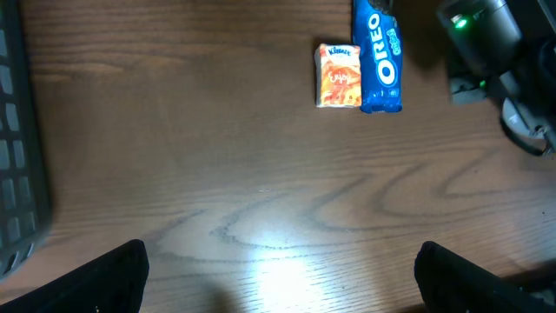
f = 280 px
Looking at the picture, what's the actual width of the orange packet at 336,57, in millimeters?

Maybe 56 millimeters.

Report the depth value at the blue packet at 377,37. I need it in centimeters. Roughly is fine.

Depth: 34 centimeters.

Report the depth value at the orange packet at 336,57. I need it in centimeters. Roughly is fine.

34 centimeters from the camera.

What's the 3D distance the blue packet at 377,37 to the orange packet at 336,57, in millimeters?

That's roughly 56 millimeters.

